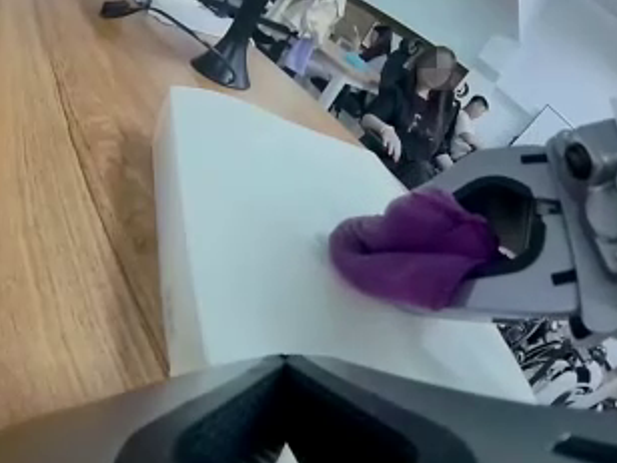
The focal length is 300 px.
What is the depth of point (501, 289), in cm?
12.5
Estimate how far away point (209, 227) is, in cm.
14.1
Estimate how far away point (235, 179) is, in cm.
17.6
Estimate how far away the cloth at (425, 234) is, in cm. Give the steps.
True size: about 6.7 cm
Endpoints: (365, 292), (458, 203)
Size in pixels = sqrt((458 - 365)^2 + (292 - 203)^2) = 129 px
Depth = focal length * true size / size in pixels = 300 * 6.7 / 129 = 15.6 cm
